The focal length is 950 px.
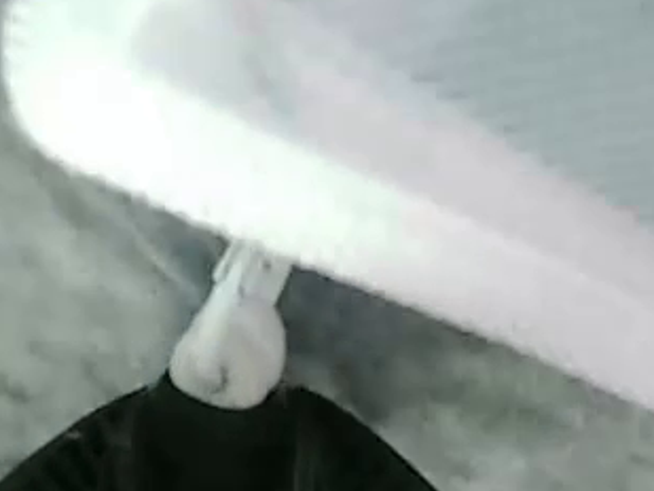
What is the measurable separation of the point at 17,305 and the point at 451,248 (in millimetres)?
60

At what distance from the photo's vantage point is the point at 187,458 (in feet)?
0.38

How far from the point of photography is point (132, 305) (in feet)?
0.43

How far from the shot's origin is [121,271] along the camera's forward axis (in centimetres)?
12.7

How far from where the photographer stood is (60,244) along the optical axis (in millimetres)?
124

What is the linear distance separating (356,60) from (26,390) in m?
0.07

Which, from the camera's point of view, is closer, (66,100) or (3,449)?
(66,100)

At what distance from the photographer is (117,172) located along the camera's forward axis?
11.7 cm

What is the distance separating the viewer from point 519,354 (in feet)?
0.44

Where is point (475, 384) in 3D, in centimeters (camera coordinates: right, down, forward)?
(2.1, 2.0, 13.8)

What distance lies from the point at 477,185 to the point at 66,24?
0.05 metres

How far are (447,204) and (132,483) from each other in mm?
53

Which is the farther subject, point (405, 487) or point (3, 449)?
point (3, 449)

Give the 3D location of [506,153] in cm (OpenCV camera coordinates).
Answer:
(2.1, -1.1, 11.5)

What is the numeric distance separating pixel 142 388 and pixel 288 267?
0.03m

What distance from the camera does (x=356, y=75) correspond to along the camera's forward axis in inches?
4.31

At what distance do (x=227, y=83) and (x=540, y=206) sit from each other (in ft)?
0.14

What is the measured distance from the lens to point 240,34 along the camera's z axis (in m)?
0.11

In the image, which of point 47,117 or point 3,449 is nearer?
point 47,117

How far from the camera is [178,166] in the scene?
11.7 cm

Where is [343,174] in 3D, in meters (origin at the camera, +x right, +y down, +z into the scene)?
(0.002, -0.009, 0.117)
